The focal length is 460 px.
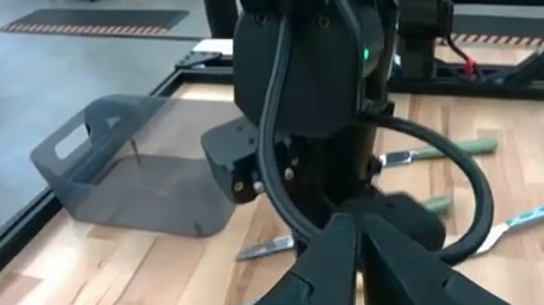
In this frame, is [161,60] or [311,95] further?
[161,60]

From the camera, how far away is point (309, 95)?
7.86 inches

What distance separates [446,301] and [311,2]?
150 millimetres

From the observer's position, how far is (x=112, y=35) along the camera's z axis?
3573 mm

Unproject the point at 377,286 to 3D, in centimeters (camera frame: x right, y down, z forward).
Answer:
(2.0, 2.5, 8.3)

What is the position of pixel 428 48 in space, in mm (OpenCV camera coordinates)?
(220, -147, 619)

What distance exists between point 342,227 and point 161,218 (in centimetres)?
37.6

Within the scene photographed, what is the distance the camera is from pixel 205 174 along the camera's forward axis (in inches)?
16.63

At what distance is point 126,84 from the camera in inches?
111.95

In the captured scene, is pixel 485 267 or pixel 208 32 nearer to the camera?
pixel 485 267

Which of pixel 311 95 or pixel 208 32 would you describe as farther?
pixel 208 32

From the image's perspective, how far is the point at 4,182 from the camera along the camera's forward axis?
2.159 metres

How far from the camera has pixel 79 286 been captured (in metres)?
0.422

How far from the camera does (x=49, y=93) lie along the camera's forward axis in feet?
9.383

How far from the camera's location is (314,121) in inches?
7.97

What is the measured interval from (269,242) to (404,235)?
0.354m

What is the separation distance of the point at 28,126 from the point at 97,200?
94.20 inches

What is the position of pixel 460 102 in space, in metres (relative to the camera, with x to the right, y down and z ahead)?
(0.263, -0.069, 0.609)

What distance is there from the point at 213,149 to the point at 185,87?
19.36 inches

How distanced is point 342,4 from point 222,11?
186.5 centimetres

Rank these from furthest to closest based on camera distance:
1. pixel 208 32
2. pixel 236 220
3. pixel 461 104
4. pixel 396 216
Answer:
pixel 208 32 → pixel 461 104 → pixel 236 220 → pixel 396 216

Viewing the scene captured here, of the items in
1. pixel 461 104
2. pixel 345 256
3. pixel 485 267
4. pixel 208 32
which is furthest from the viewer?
pixel 208 32

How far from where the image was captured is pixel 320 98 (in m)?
0.198
